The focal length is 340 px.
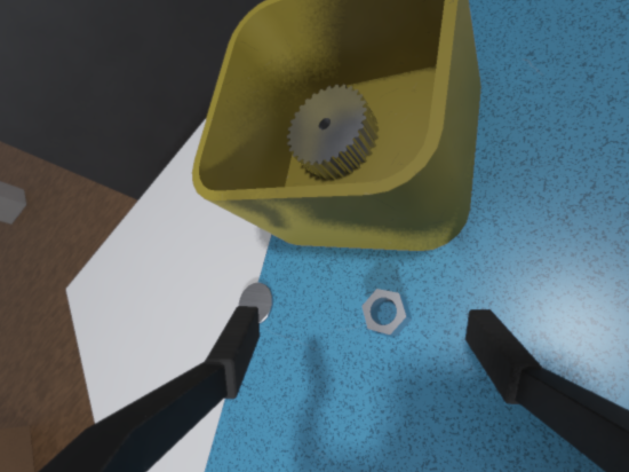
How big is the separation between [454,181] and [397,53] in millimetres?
101

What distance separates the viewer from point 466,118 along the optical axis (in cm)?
14.3

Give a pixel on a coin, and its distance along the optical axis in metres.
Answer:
[257,298], 0.208 metres

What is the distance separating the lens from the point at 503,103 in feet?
0.559

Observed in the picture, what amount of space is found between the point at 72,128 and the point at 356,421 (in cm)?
54.9

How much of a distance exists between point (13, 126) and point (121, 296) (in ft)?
1.147

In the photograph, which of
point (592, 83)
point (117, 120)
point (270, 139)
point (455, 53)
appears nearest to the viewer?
point (455, 53)

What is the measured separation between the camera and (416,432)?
0.471ft

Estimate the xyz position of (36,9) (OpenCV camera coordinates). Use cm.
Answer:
(-31.4, -25.5, 41.1)

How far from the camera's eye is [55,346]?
1.899 m

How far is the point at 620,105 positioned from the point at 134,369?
0.318 metres

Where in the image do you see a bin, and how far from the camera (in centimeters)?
(396, 79), 20.6 centimeters

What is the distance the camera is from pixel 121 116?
52.5 centimetres

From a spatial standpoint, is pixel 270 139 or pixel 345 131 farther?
pixel 270 139

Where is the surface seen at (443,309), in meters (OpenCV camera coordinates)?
(0.059, 0.034, 0.154)

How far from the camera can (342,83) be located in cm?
22.4

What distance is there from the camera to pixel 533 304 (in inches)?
5.39

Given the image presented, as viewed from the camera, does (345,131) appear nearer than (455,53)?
No

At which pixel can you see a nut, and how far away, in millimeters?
[374, 307], 165 millimeters

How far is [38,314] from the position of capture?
2.104 metres

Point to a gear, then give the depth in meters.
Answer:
[339,139], 0.188 meters
